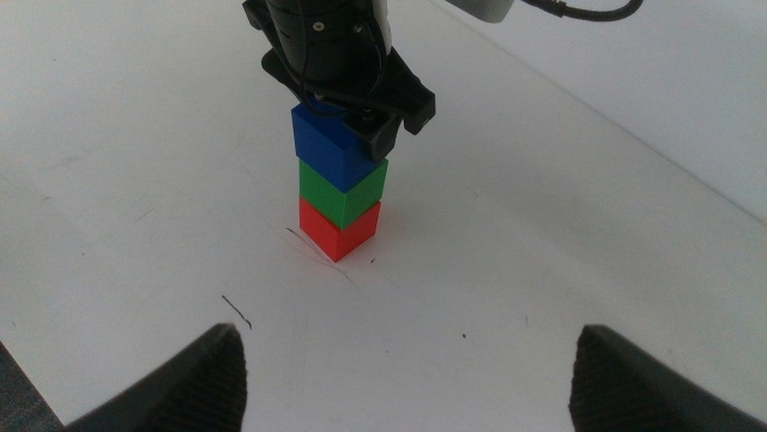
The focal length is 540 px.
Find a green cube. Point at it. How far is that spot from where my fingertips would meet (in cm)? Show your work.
Where the fingertips would meet: at (408, 365), depth: about 11.9 cm
Green cube: at (342, 205), depth: about 41.3 cm
Ahead = object depth - fingertip depth = 41.3 - 11.9 = 29.4 cm
Right of the fingertips: about -3.3 cm
Down from the fingertips: about -4.2 cm
Straight-line distance = sqrt(ahead^2 + right^2 + down^2) = sqrt(29.4^2 + (-3.3)^2 + (-4.2)^2) = 29.9 cm
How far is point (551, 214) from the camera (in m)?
0.543
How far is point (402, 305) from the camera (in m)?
0.463
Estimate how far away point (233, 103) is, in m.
0.581
